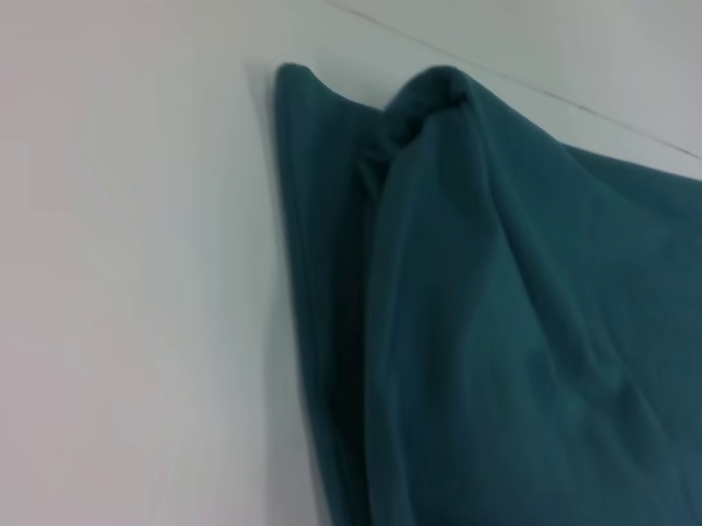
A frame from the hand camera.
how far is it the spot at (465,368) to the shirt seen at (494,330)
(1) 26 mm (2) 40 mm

1

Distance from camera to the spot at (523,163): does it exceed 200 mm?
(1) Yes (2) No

1

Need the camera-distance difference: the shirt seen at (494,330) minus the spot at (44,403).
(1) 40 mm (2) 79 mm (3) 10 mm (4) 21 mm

2

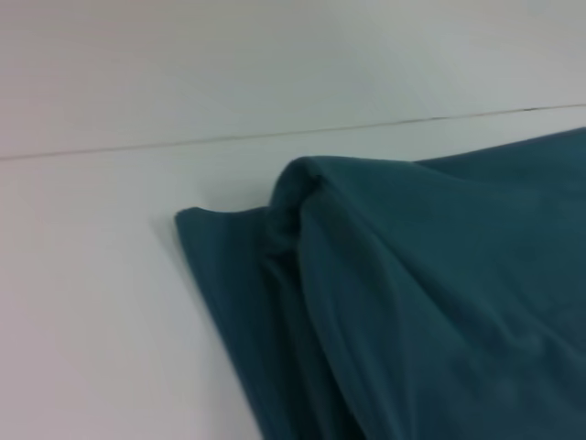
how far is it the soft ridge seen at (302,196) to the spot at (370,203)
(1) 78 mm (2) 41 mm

2

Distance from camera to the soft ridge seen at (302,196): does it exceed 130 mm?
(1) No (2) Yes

2

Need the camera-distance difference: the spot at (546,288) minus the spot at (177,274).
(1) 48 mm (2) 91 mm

1

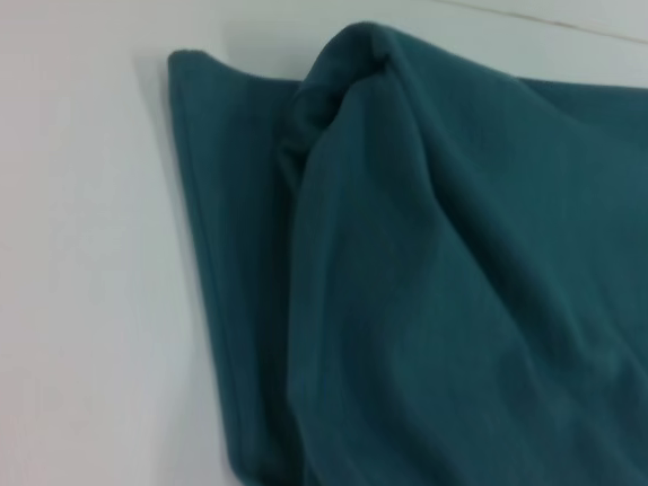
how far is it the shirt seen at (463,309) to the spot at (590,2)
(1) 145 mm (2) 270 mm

2

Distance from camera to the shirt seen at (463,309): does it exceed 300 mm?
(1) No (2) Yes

1

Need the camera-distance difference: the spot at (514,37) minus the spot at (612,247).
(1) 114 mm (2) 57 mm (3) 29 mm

2

